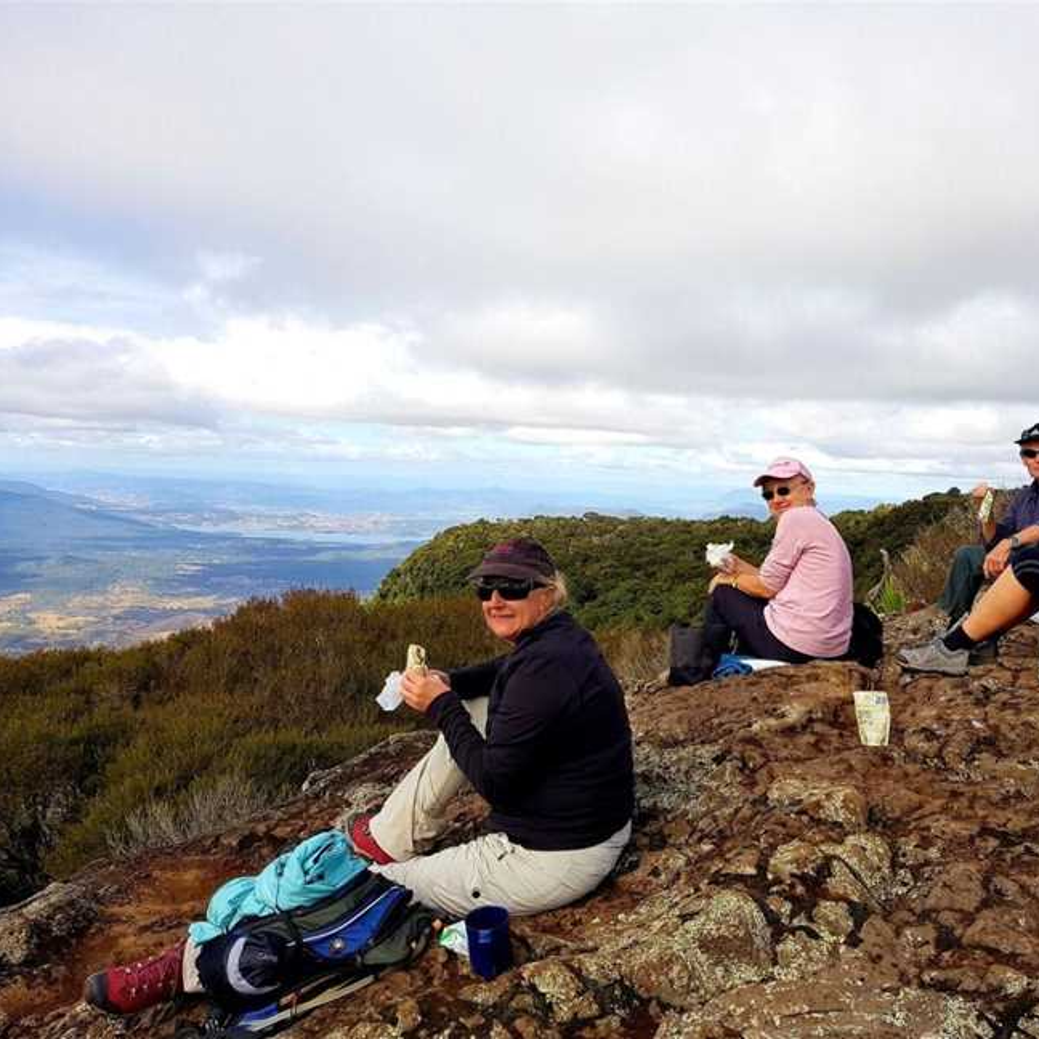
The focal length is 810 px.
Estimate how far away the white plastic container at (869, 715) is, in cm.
416.8
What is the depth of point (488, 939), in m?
2.643
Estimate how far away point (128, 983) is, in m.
2.934
